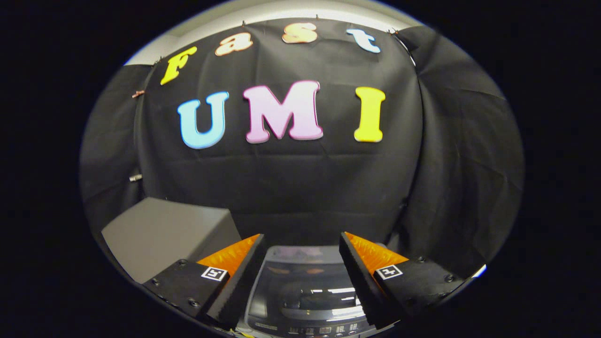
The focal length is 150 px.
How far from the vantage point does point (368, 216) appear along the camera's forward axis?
86.9 centimetres

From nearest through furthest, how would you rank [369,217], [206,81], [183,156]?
[206,81] < [183,156] < [369,217]

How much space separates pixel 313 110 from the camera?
2.157 feet

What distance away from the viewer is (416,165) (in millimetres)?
770

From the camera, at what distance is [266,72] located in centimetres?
57.5

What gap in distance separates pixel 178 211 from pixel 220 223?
0.147m

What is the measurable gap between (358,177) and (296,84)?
2.058 feet

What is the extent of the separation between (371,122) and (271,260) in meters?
0.808

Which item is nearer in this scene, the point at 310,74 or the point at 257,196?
the point at 310,74

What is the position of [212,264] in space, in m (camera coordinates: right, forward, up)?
(-0.065, 0.076, -0.072)

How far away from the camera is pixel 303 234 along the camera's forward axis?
892mm

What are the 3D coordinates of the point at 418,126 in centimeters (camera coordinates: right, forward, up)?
(67.8, 68.4, 33.3)

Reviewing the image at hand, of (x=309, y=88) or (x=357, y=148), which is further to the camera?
(x=357, y=148)

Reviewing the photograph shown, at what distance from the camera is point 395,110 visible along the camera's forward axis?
0.655m

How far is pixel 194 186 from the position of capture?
29.49 inches

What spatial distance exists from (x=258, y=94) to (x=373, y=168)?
2.402 feet

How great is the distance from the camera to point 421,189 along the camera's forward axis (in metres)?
0.728
